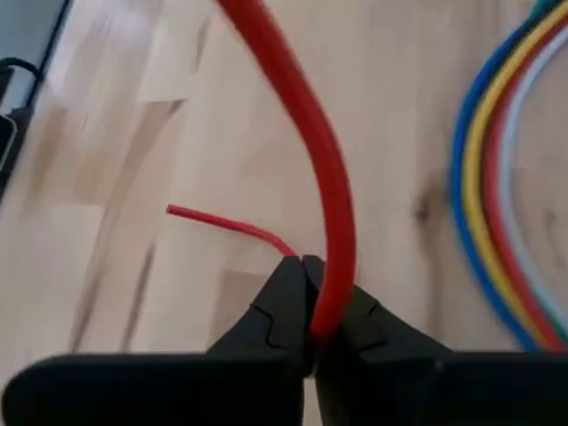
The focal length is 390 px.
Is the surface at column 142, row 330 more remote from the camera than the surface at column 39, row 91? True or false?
false
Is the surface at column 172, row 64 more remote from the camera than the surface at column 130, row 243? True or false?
true
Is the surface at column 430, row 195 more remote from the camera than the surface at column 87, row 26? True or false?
false
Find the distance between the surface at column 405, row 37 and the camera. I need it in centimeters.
~20.5 centimeters
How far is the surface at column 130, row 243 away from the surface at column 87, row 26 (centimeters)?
~19.3 centimeters
